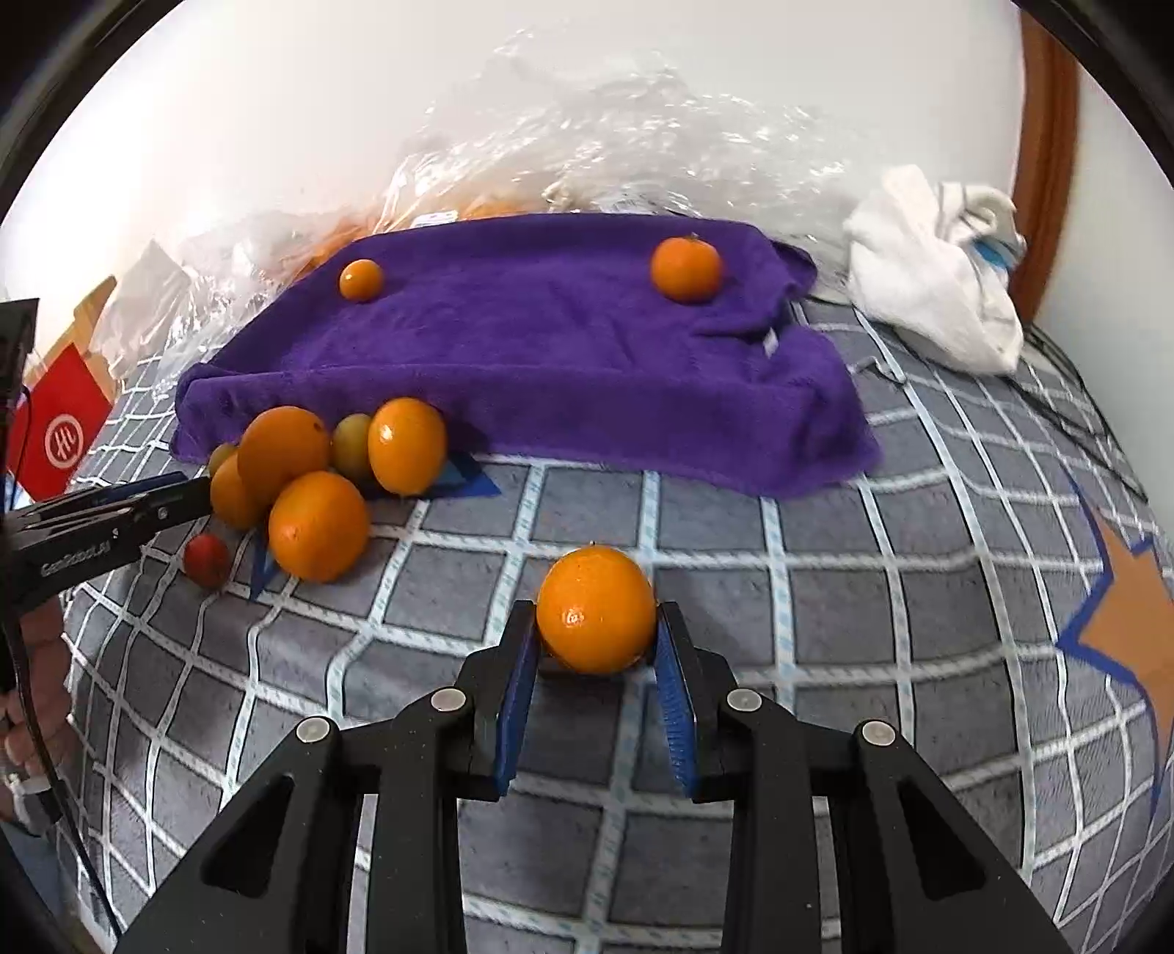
Measured across, the orange seen at (x=596, y=604) comes to 3 cm.
The distance from the camera to the orange seen at (x=596, y=604) is 10 cm.
